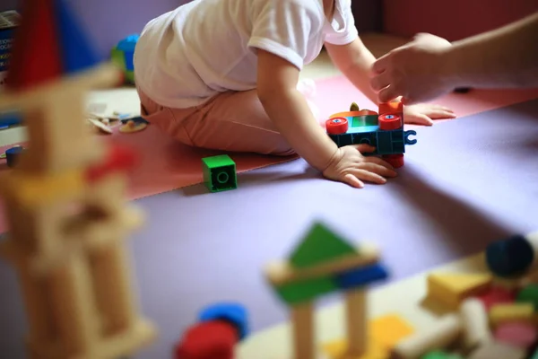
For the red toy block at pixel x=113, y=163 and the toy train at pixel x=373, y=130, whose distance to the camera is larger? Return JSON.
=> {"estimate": "toy train"}
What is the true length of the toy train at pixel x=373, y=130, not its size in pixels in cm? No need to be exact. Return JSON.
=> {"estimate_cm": 12}
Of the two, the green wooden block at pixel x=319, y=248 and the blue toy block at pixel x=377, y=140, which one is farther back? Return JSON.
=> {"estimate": "blue toy block"}
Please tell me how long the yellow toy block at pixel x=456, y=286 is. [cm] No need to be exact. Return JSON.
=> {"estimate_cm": 6}
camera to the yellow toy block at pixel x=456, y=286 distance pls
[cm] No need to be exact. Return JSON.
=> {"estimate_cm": 88}
